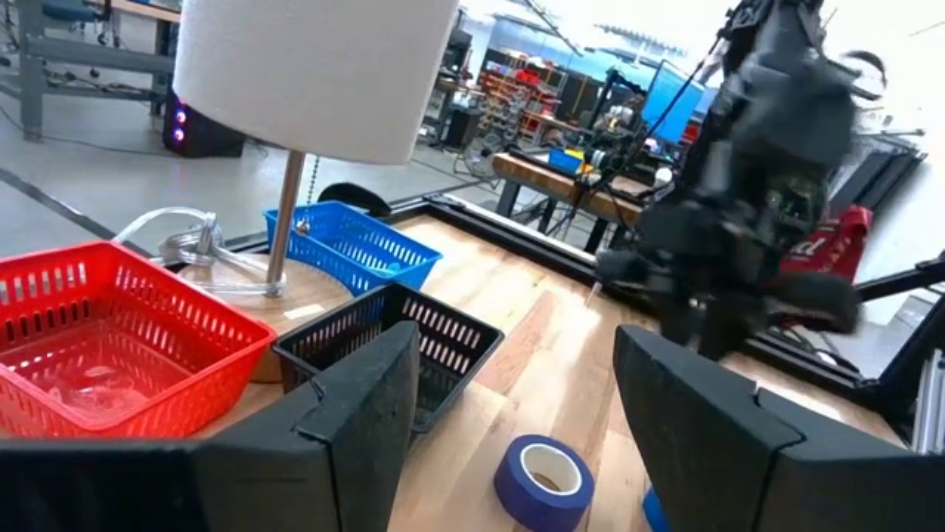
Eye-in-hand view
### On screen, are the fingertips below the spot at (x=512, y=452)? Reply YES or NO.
NO.

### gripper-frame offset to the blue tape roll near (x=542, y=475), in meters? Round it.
Shift 0.04m right, 0.19m down and 0.17m forward.

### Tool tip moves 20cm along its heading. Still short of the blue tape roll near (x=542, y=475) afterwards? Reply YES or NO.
NO

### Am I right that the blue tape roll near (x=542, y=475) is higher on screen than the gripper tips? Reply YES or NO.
NO.

